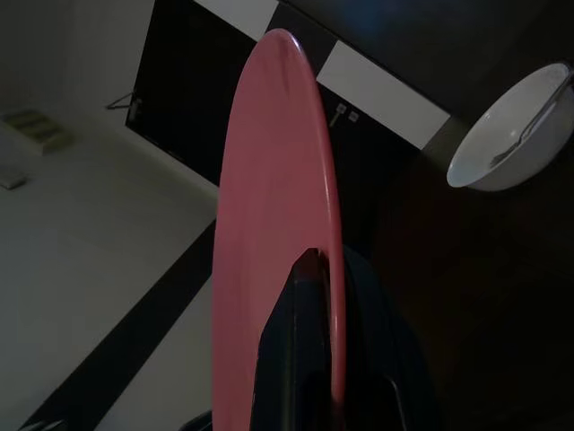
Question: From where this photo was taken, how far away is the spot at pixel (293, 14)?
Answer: Roughly 103.1 cm from the viewpoint.

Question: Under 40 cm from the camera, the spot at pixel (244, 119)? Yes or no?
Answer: yes

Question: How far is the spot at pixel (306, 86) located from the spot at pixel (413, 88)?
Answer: Around 111.4 cm.

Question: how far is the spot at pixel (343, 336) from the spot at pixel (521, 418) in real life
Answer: My estimate is 20.5 cm.

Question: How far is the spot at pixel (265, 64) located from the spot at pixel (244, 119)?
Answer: Looks like 4.7 cm.

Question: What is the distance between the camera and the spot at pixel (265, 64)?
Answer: Roughly 14.3 cm.

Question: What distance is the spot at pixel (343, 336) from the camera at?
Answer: Somewhere near 6.8 cm.

